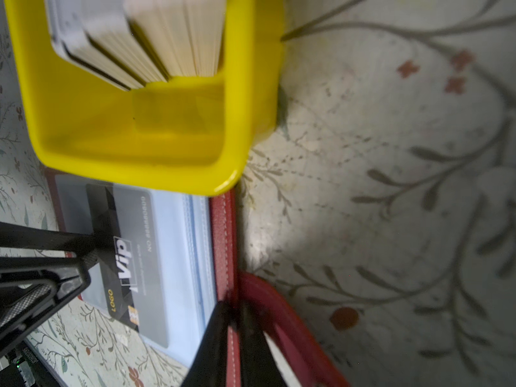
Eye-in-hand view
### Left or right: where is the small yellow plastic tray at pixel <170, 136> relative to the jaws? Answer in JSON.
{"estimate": "left"}

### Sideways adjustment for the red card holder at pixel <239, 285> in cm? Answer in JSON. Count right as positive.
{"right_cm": 0.1}

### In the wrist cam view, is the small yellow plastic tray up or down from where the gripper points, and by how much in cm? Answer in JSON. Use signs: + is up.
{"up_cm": 6.4}

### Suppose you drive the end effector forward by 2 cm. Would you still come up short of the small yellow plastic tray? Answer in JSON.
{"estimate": true}

